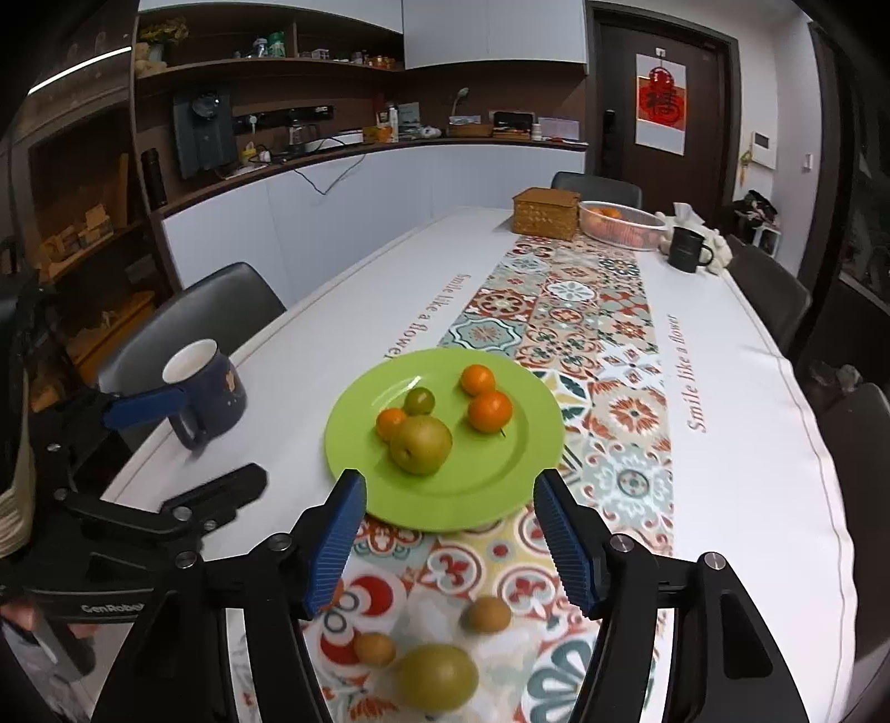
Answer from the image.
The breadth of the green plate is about 0.214 m.
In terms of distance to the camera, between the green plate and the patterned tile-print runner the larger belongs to the patterned tile-print runner.
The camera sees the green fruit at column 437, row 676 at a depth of 0.136 m.
